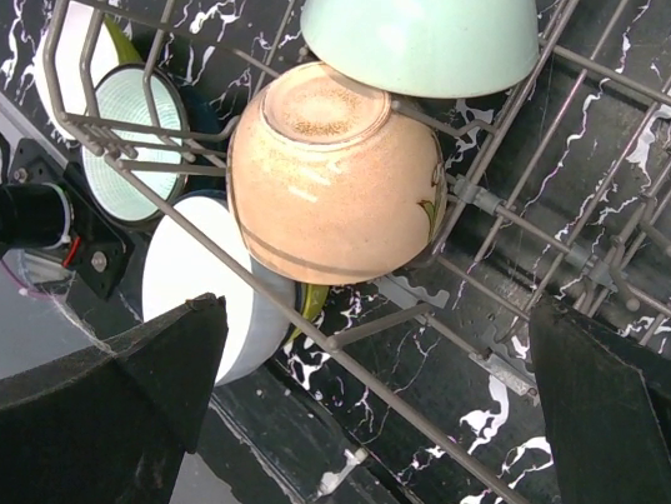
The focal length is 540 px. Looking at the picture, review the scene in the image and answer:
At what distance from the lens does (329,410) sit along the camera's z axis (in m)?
0.420

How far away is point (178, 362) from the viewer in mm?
122

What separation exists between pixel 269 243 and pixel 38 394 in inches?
6.87

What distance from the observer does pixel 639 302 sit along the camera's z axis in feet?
0.949

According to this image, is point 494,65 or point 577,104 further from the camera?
point 577,104

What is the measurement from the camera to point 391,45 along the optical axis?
0.742 feet

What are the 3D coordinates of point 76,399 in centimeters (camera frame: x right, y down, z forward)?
(-3.8, 2.2, 8.6)

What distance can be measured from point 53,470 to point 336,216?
16.8cm

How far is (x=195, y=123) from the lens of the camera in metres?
0.398

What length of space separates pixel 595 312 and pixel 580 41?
0.158 meters

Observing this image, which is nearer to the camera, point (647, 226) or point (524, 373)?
point (647, 226)

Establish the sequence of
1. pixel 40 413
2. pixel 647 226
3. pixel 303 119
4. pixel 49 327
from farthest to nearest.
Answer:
1. pixel 49 327
2. pixel 647 226
3. pixel 303 119
4. pixel 40 413

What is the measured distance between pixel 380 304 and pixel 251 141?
0.180 m

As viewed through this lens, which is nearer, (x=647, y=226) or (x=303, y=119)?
(x=303, y=119)

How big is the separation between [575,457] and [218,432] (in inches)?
16.70

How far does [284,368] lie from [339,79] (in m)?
0.257

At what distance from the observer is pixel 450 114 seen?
13.56 inches

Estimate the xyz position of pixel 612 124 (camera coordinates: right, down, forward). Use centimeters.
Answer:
(15.8, -7.3, 29.1)

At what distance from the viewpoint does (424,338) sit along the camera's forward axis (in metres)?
0.369

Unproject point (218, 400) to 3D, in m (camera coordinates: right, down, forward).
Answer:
(-0.100, 0.129, 0.487)

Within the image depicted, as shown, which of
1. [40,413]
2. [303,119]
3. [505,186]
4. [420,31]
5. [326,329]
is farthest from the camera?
[326,329]

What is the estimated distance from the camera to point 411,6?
220mm

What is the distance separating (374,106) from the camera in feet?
0.800
